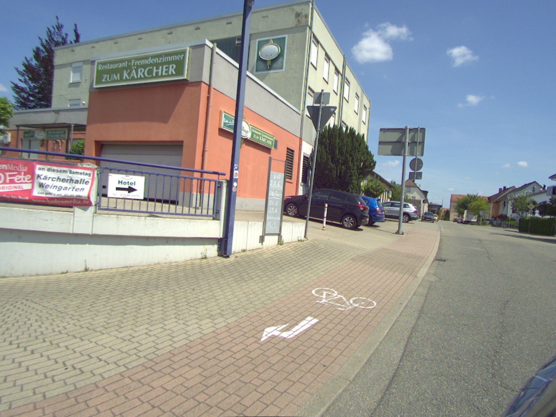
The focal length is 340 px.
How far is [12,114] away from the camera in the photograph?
81.9ft

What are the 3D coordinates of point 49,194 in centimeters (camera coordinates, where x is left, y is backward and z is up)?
(385, -568, 23)

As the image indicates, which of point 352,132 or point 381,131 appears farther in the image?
point 352,132

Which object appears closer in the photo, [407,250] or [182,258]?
[182,258]

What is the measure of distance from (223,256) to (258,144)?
8.54 meters

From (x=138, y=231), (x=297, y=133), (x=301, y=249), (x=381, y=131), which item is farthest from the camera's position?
(x=297, y=133)

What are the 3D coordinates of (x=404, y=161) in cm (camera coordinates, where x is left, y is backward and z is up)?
(-571, -1580, 205)

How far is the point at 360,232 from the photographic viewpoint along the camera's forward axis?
1369 cm

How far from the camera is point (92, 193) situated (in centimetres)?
588

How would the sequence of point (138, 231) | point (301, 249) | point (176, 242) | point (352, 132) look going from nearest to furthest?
1. point (138, 231)
2. point (176, 242)
3. point (301, 249)
4. point (352, 132)

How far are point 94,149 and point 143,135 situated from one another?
2.72 m

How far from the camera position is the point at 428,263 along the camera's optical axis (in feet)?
28.8

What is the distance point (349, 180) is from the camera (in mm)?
19446

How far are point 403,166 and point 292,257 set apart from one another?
1048 cm

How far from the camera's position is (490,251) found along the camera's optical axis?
480 inches

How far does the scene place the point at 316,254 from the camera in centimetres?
781

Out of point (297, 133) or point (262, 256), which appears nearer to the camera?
point (262, 256)

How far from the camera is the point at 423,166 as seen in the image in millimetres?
15708

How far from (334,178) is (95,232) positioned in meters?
15.1

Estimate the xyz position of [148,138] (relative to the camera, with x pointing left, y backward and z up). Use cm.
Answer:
(454, -1194, 236)

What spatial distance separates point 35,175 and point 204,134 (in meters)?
6.21

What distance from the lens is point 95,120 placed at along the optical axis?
43.0 feet

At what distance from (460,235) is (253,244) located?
13851 millimetres
